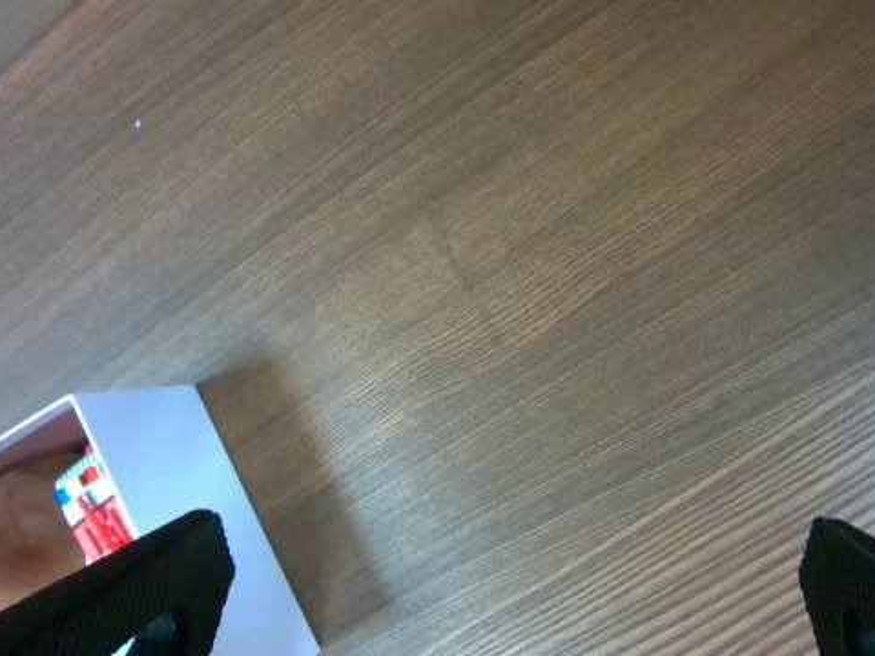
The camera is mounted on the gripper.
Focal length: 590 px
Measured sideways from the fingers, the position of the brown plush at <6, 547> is 279 millimeters left.
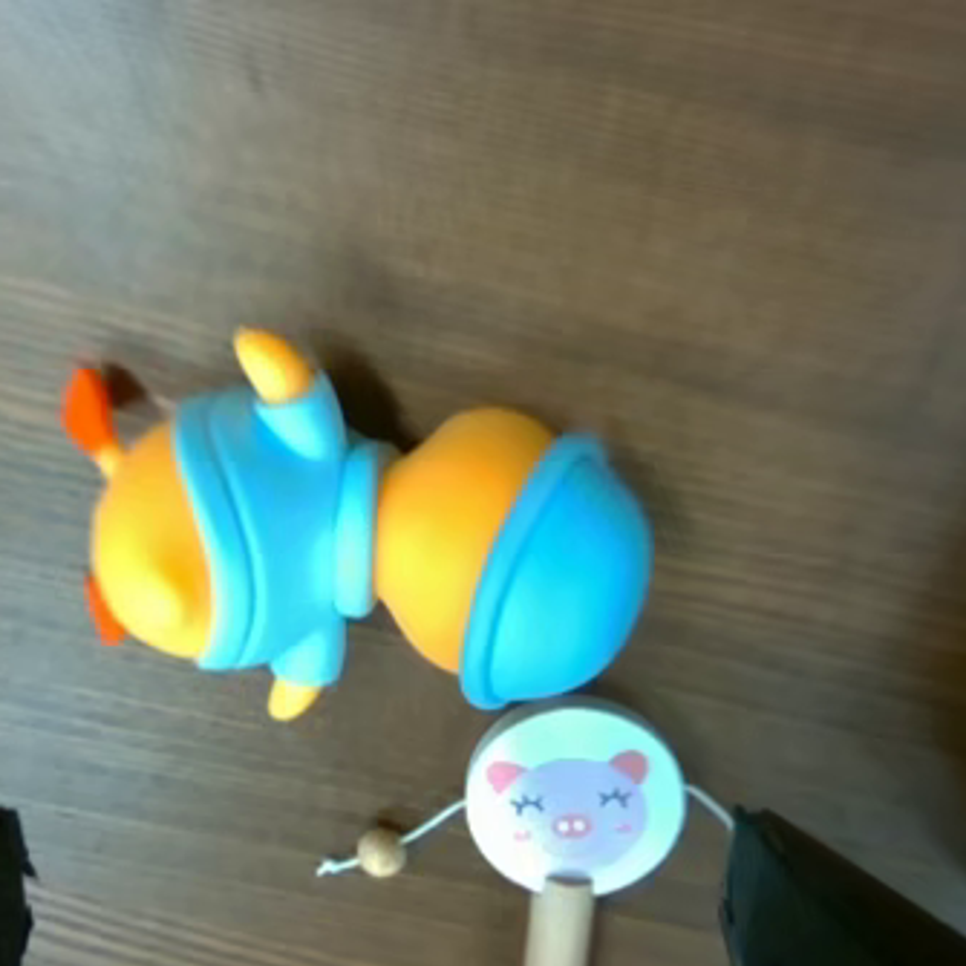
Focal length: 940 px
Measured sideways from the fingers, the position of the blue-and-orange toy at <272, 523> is 18 millimeters left.
